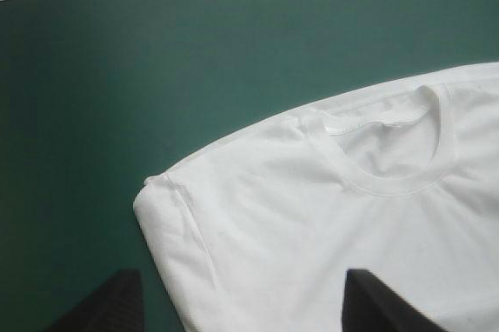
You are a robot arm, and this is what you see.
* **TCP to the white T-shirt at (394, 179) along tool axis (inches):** 12.5
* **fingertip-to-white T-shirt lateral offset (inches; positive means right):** 6.2
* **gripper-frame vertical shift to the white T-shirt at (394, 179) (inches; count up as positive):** -3.1
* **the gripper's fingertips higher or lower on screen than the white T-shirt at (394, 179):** lower
